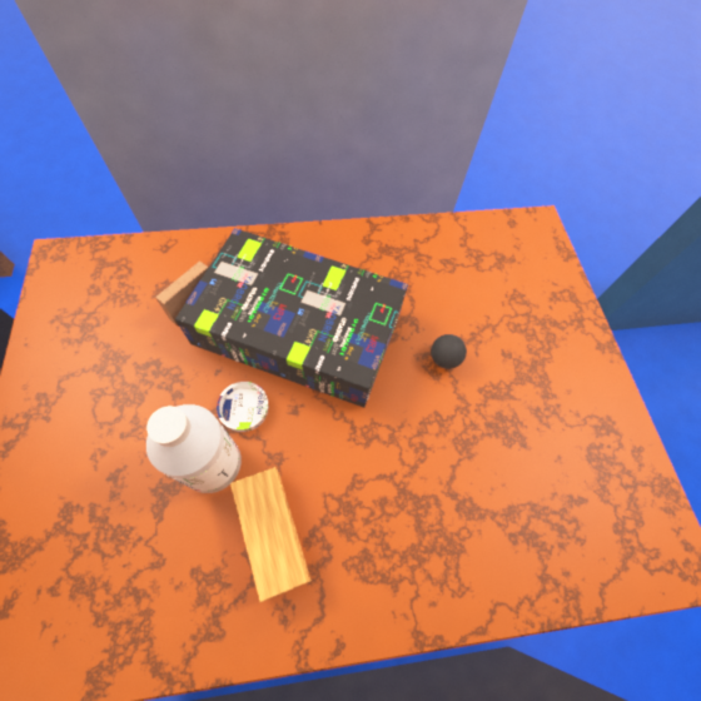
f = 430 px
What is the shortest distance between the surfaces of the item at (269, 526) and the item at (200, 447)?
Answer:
0.4 inches
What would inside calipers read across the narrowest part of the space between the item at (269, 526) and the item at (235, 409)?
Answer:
2.2 inches
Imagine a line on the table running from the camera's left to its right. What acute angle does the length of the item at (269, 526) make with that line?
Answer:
69°
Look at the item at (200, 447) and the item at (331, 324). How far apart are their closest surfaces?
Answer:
3.5 inches
